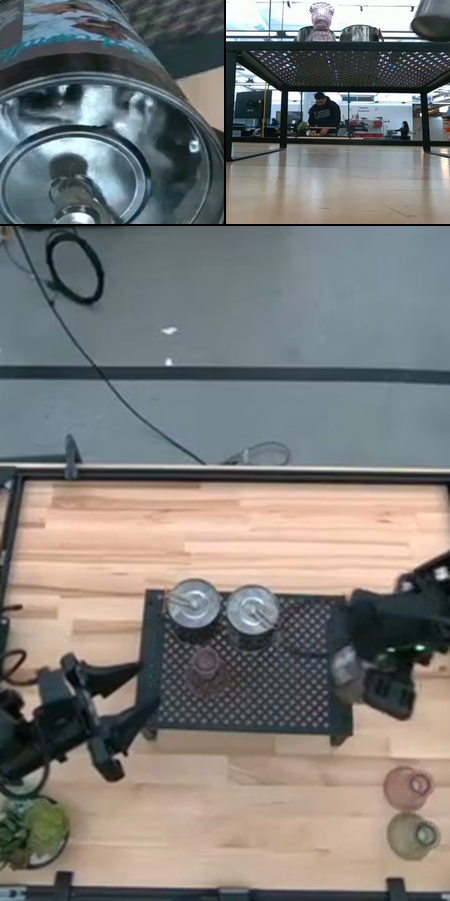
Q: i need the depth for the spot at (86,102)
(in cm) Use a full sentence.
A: Along the camera's viewing axis, the spot at (86,102) is 8.2 centimetres out.
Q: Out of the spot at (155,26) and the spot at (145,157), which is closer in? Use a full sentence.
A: Of the spot at (155,26) and the spot at (145,157), the shallower in depth is the spot at (145,157).
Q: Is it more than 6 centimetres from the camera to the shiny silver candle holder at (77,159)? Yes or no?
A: yes
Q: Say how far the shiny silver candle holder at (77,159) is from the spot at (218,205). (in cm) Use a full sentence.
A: A straight line from the shiny silver candle holder at (77,159) to the spot at (218,205) would be 3.7 centimetres long.
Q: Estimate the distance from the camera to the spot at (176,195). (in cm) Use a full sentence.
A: From the viewpoint of this photo, the spot at (176,195) is 9.9 centimetres away.
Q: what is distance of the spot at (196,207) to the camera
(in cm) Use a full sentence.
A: The distance between the lens and the spot at (196,207) is 10.1 centimetres.
